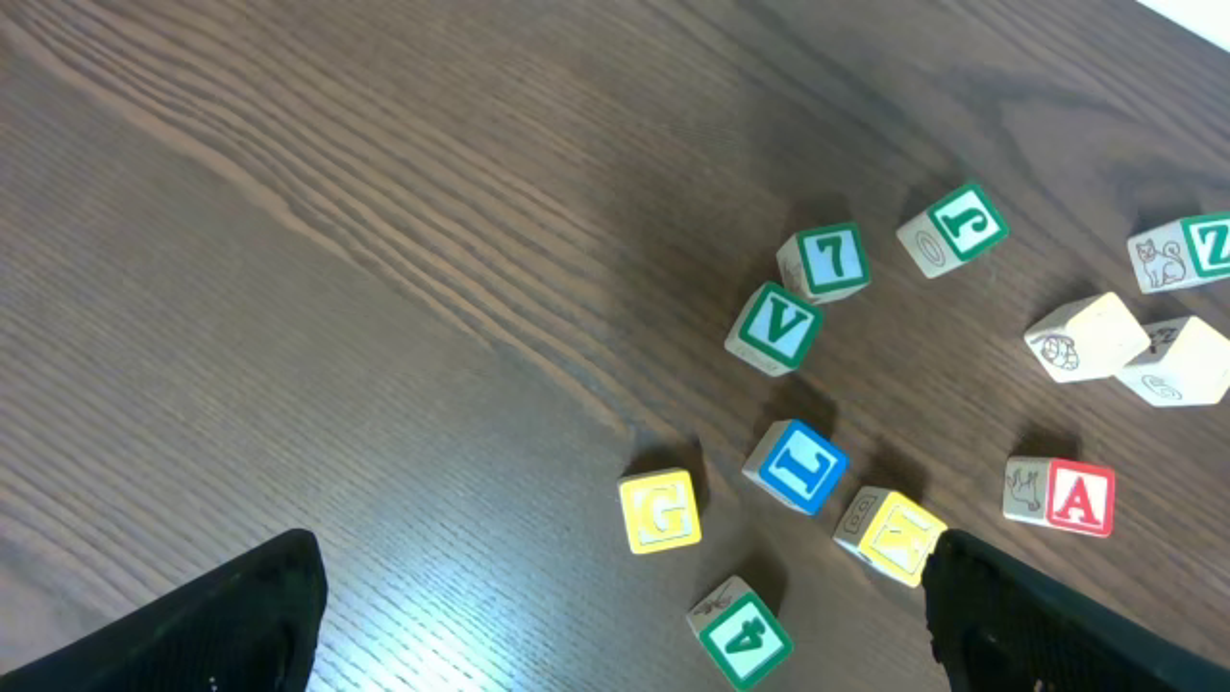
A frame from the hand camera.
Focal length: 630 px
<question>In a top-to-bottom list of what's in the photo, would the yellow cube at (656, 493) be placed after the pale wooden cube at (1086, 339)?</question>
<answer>yes</answer>
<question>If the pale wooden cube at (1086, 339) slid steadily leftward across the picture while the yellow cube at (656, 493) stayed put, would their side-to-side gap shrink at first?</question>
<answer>yes</answer>
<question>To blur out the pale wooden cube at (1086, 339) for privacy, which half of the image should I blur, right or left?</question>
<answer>right</answer>
